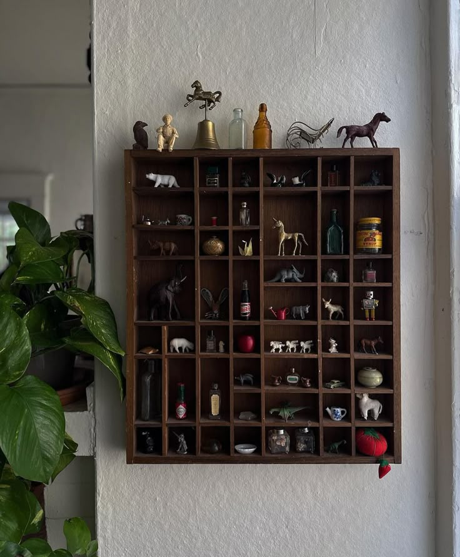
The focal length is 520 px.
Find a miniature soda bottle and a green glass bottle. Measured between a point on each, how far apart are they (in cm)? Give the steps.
Miniature soda bottle: pixel (262, 130), depth ~ 79.4 cm
Green glass bottle: pixel (334, 236), depth ~ 80.7 cm
Difference across the image ~ 19.7 cm
Depth difference = 80.7 - 79.4 = 1.3 cm
Straight-line distance = sqrt(difference across the image**2 + depth difference**2) = sqrt(19.7**2 + 1.3**2) = 19.7 cm
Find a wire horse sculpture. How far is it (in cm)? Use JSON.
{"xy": [305, 134], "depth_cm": 80.4}
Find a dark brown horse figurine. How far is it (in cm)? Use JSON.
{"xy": [364, 129], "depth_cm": 78.5}
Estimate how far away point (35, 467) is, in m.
0.629
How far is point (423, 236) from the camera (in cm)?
82.8
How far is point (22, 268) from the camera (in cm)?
69.6
